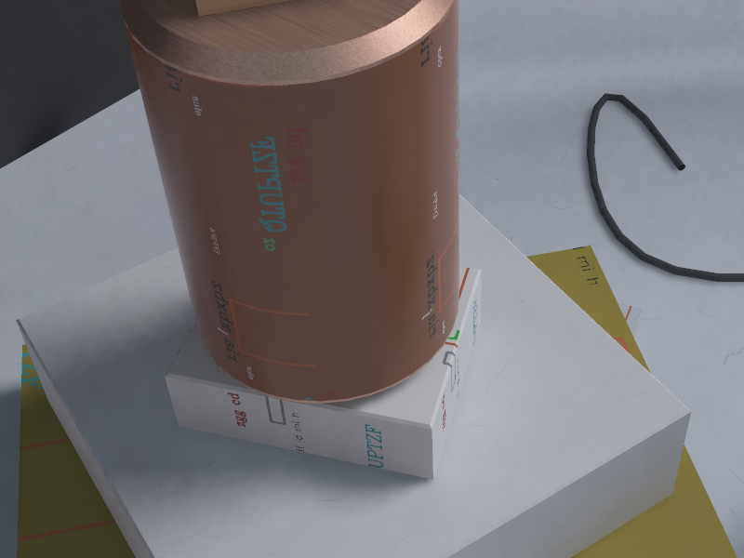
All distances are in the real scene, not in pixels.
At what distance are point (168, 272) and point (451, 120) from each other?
145 millimetres

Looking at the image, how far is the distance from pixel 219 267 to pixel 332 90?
0.063 metres

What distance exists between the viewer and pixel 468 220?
39.0 cm

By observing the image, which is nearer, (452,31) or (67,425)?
(452,31)

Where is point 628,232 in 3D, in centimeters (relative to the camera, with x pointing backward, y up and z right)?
(-47.5, 1.9, 10.4)

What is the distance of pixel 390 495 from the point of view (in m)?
0.316

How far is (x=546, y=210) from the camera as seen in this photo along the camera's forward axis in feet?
1.596

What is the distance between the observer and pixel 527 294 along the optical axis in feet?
1.198

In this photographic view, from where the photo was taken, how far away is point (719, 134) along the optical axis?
1.690ft

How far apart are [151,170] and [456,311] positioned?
0.240 metres

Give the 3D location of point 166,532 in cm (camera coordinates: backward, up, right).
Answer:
(-31.2, -6.7, -5.5)

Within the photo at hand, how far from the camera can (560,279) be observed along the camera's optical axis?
16.85 inches

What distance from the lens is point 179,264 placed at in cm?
38.3

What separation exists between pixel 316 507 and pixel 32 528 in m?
0.105

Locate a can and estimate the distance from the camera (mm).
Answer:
[310,183], 250 mm

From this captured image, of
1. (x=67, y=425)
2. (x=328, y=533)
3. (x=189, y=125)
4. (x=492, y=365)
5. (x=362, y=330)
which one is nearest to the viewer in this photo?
(x=189, y=125)

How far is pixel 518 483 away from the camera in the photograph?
0.317 m
